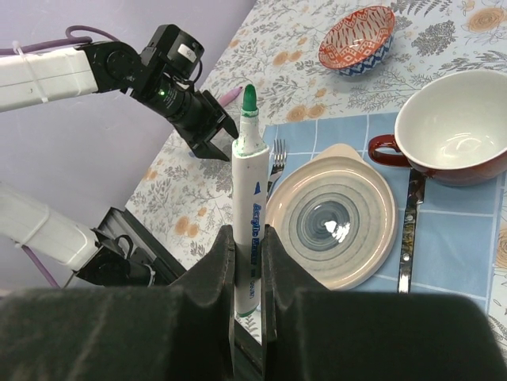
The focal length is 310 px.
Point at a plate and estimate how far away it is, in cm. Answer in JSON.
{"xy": [372, 238], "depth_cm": 36.1}
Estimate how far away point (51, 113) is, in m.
0.67
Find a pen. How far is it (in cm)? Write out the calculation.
Position in the image: (249, 171)
Endpoints: (233, 200), (266, 200)
Apparent size = 266 - 233 = 33 px
Real size ≈ 1.2 cm
Distance = focal length × real size / apparent size = 310 × 1.2 / 33 = 11.3 cm
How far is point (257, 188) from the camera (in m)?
0.11
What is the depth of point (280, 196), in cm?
46.5
